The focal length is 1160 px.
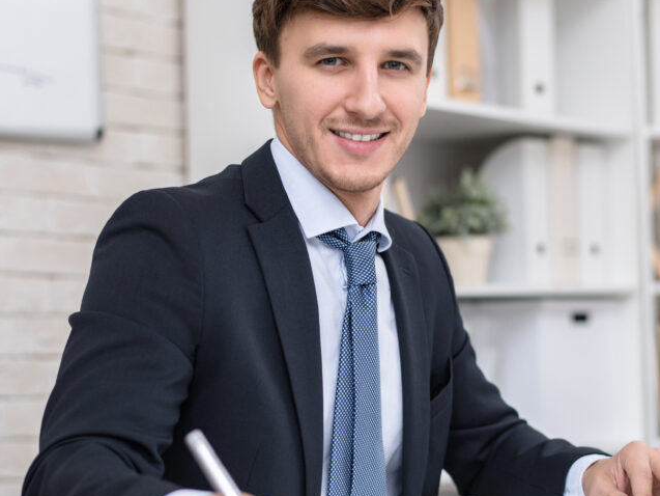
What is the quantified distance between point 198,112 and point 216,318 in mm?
1280

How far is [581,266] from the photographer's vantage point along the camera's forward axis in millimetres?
3025

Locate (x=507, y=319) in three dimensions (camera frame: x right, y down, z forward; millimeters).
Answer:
(449, 180, 2906)

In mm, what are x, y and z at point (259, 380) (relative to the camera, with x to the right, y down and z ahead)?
(-76, 143, 1256)

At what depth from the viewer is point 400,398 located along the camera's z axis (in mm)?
1447

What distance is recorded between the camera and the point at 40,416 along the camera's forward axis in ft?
7.58

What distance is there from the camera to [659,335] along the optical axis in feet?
10.2

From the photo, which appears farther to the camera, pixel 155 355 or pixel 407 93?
pixel 407 93

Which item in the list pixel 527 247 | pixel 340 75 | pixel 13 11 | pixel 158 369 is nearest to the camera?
pixel 158 369

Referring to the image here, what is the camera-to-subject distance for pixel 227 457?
4.15 feet

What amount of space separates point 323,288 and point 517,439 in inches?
13.6

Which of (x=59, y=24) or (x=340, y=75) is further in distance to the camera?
(x=59, y=24)

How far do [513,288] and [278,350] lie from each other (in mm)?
1532

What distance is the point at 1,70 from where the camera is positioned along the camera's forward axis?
2.23m

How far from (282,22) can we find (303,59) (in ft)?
0.19

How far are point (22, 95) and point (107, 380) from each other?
51.6 inches

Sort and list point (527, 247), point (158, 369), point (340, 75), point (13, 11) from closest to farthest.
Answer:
point (158, 369)
point (340, 75)
point (13, 11)
point (527, 247)

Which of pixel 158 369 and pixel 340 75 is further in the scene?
pixel 340 75

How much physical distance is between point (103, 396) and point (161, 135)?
58.3 inches

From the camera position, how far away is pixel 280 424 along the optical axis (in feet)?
4.12

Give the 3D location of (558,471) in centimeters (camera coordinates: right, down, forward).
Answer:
(27, 27, 136)

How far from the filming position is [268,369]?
127cm

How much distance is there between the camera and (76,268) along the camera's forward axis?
2.35 meters
